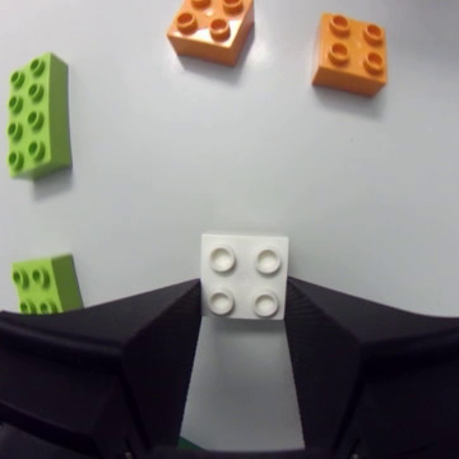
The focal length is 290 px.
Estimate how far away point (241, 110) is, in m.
0.127
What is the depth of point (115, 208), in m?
0.130
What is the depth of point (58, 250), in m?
0.132
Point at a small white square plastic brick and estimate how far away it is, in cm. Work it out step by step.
Pixel: (244, 277)
Edges: (201, 275), (286, 278)
Span in the image = √((286 − 201)² + (278 − 275)²) = 85 px
Physical span ≈ 3.4 cm
Depth = focal length × physical span ÷ span in the image = 290 × 3.4 ÷ 85 = 11.6 cm
